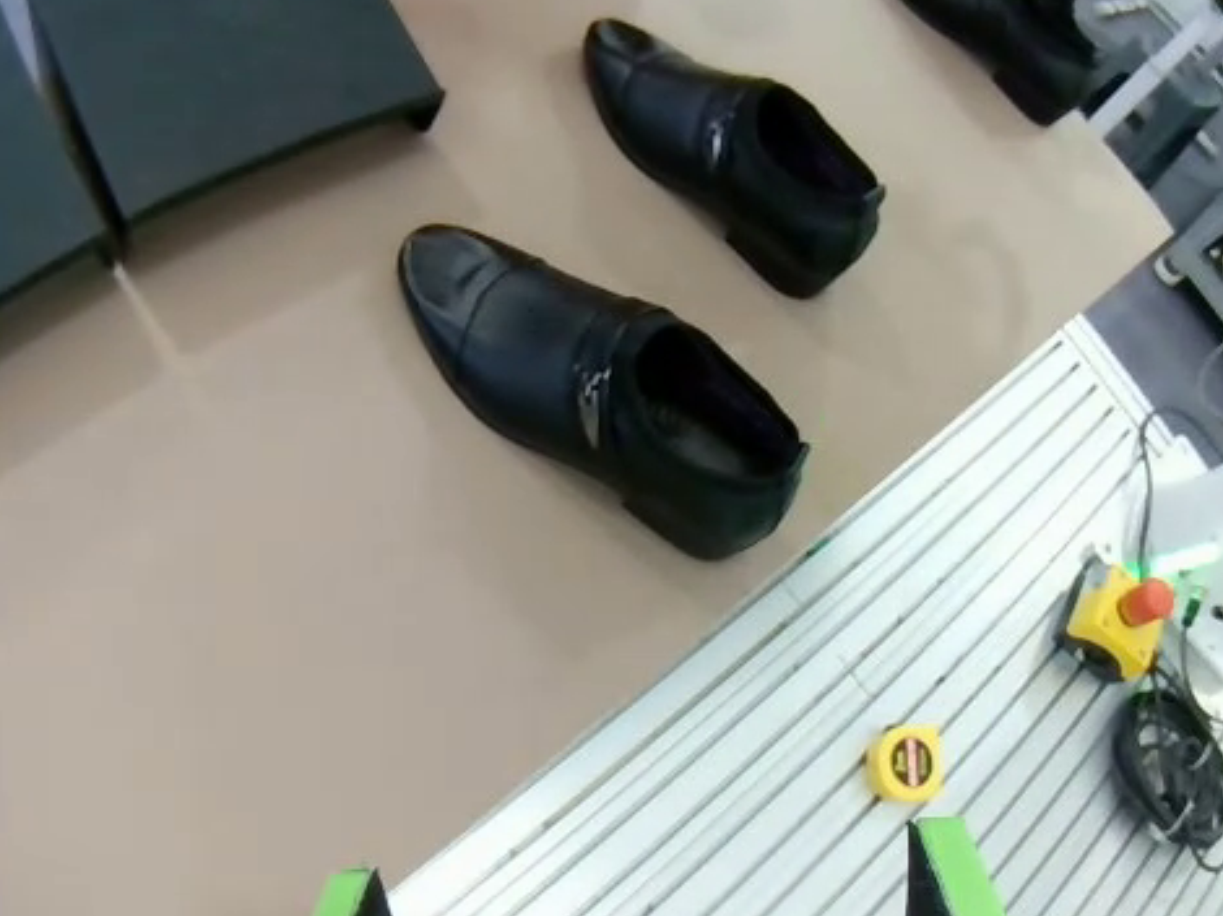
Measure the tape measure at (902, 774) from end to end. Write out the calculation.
Actual size ≈ 5.8 cm
Opposite edges: (902, 727), (902, 802)
Apparent size = 802 - 727 = 75 px
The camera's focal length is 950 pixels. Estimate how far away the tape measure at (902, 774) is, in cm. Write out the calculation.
Distance from the camera = focal length · actual size / apparent size = 950 · 5.8 / 75 = 73.5 cm
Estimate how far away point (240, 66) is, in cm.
46.6
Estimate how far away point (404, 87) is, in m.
0.51
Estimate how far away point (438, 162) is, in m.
0.58
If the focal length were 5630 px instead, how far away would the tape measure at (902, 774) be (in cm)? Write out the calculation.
Distance from the camera = focal length · actual size / apparent size = 5630 · 5.8 / 75 = 435.4 cm
